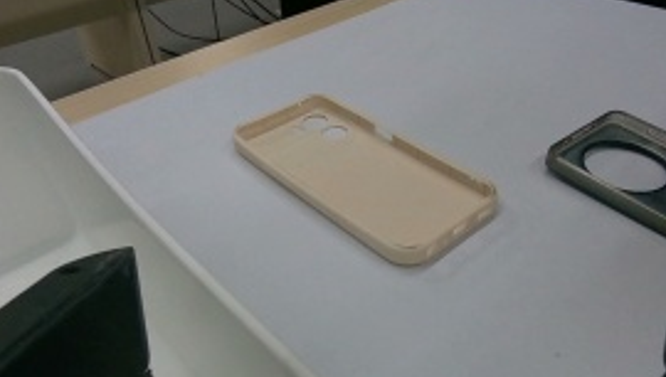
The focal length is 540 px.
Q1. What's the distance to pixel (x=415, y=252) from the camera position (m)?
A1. About 0.262 meters

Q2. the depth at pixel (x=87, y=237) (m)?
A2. About 0.282 meters

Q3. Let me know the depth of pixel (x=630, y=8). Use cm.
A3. About 53.7 centimeters

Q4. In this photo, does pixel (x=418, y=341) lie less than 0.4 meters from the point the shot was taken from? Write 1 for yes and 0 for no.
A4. 1

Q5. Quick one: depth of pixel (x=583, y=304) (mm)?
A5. About 239 millimeters

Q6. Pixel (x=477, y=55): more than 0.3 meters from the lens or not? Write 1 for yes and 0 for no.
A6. 1

